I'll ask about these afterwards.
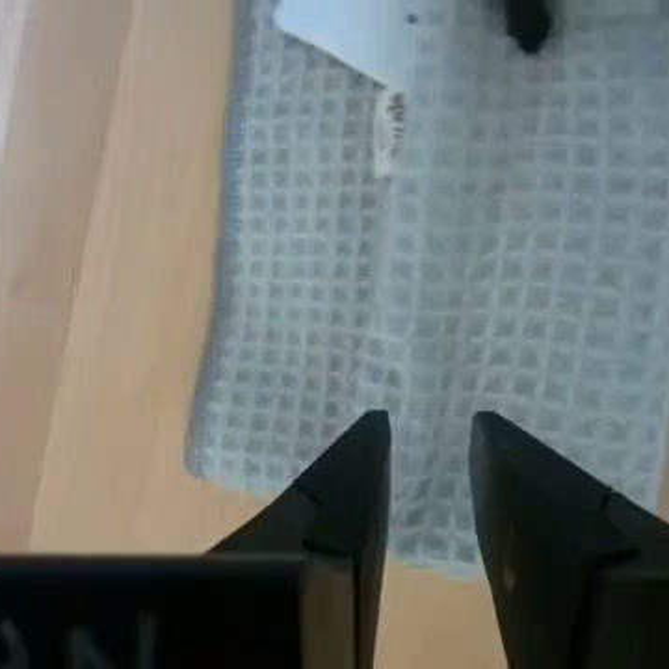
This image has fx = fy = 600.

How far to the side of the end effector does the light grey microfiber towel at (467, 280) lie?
Right 1.4 centimeters
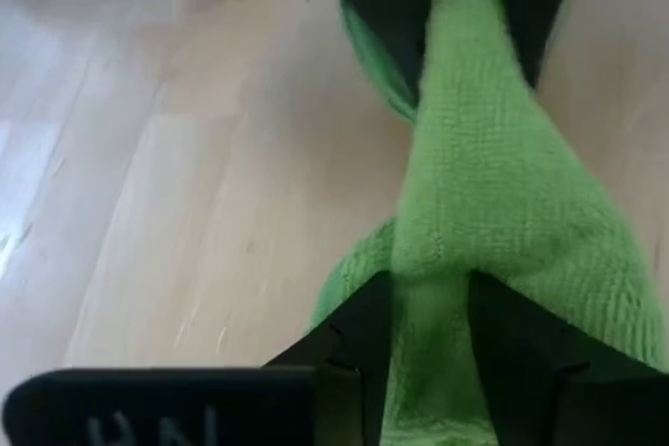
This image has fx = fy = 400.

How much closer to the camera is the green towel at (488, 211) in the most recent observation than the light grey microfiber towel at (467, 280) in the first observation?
6.0 centimeters
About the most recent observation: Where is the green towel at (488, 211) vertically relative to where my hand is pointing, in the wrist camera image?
Up 2.4 centimeters
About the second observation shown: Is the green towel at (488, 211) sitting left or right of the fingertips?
Right
